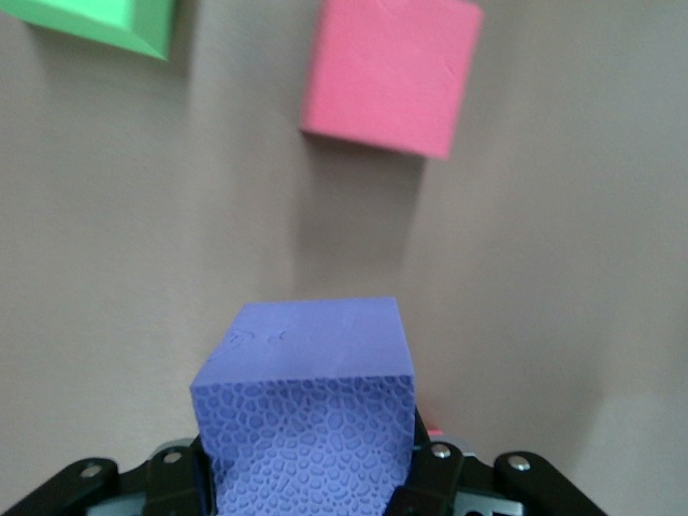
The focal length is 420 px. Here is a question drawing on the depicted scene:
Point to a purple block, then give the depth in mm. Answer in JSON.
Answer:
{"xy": [305, 398], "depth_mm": 109}

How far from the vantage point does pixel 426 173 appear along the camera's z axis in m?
0.233

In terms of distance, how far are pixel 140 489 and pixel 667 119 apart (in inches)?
12.62

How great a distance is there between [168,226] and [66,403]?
12.0 cm

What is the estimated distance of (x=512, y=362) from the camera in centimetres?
28.2

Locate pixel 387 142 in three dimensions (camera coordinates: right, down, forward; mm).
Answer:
(16, -46, 164)

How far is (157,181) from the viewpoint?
0.210 m

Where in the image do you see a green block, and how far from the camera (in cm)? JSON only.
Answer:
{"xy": [97, 20], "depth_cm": 13.5}

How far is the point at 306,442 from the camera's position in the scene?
11.2 cm

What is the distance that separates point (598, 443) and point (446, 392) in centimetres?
14.4

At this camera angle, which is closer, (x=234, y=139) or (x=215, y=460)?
(x=215, y=460)

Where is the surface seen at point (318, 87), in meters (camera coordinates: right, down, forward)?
(-0.010, -0.064, 0.154)

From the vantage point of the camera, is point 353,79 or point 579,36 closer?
point 353,79

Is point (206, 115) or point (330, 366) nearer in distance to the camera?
point (330, 366)

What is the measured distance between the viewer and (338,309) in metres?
0.156

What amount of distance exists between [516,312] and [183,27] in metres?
0.248

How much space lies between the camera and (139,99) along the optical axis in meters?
0.197

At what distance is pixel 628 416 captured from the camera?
12.50 inches

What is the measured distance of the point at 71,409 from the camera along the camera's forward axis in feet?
0.773
